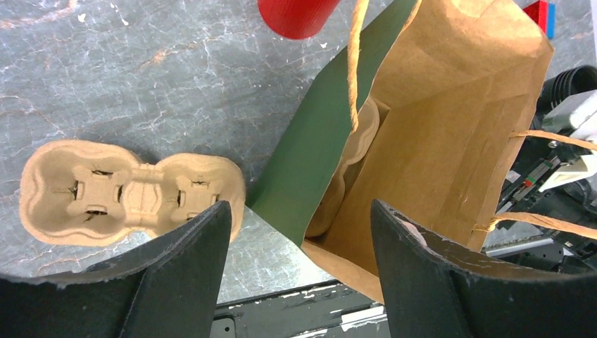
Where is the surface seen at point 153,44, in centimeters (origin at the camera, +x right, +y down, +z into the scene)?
(-19.4, -16.4, 39.2)

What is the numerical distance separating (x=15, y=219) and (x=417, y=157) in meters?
0.453

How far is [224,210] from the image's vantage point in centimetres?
13.5

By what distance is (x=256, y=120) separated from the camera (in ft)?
1.400

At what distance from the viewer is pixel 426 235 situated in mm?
98

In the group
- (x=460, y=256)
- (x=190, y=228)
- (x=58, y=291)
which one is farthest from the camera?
(x=190, y=228)

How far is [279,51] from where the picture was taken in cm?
43.8

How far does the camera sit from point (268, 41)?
1.426 feet

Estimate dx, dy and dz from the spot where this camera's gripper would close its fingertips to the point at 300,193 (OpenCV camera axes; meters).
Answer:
(0.000, -0.002, 0.062)

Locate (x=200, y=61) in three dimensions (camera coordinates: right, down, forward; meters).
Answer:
(-0.138, -0.146, 0.408)

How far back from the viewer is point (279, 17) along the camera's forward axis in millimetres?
400

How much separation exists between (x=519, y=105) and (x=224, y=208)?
8.80 inches

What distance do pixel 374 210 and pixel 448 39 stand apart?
0.195 m

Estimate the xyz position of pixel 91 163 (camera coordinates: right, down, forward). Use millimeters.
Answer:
(-227, -7, 323)

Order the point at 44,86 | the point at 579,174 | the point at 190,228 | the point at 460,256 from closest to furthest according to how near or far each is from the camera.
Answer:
the point at 460,256 < the point at 190,228 < the point at 579,174 < the point at 44,86

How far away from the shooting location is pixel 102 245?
30.4cm

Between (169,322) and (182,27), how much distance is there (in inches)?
16.35

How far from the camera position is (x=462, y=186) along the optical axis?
234 mm

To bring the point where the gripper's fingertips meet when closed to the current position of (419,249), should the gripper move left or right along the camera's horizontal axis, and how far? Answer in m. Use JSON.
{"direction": "right", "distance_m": 0.035}

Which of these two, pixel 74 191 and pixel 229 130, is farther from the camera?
pixel 229 130

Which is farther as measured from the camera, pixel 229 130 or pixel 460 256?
pixel 229 130

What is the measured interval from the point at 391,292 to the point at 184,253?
74 millimetres

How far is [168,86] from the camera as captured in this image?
0.396m

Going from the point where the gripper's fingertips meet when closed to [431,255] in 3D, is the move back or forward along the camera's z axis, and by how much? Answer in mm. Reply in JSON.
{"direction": "back", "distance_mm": 67}

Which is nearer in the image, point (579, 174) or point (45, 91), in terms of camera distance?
point (579, 174)

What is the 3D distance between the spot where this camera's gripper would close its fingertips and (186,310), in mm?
71

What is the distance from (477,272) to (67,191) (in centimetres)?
39.2
